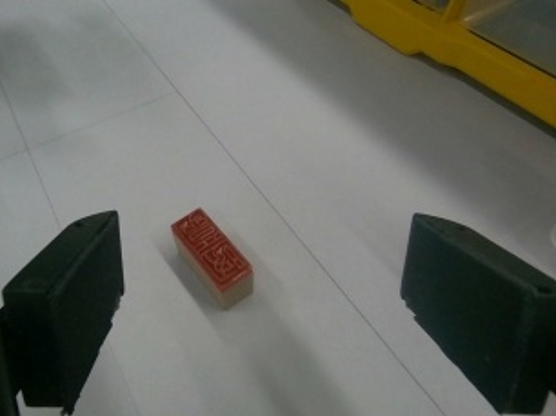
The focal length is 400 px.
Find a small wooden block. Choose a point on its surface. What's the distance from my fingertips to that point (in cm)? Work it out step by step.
Where the fingertips would meet: at (257, 240), depth ≈ 11.2 cm
Small wooden block: at (222, 267), depth ≈ 14.7 cm
Forward = object depth - fingertip depth = 14.7 - 11.2 = 3.5 cm
Right of the fingertips ≈ -1.0 cm
Down from the fingertips ≈ 1.2 cm
Total distance = √(forward² + right² + down²) = √(3.5² + (-1.0)² + 1.2²) = 3.8 cm
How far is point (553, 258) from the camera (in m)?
0.170
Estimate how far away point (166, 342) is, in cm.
15.7
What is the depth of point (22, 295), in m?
0.064
